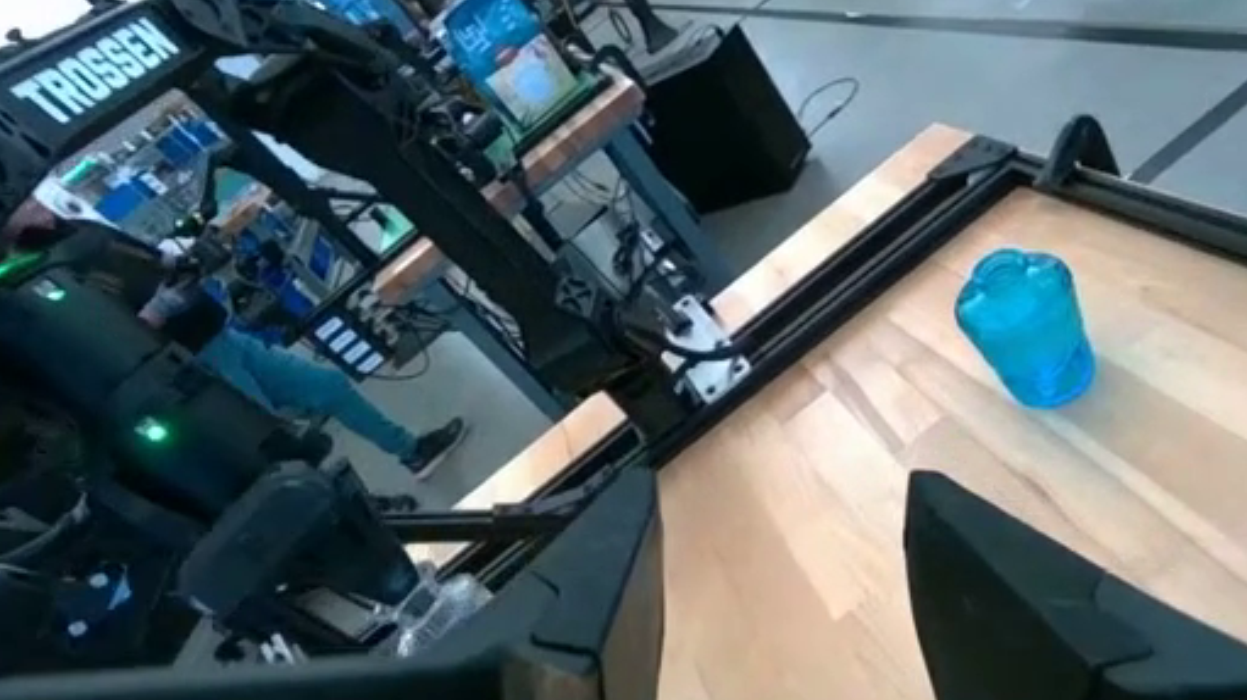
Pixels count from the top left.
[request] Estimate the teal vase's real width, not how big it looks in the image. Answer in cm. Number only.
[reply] 6.4
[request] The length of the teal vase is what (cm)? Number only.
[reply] 10.6
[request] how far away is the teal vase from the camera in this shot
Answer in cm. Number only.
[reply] 46.2
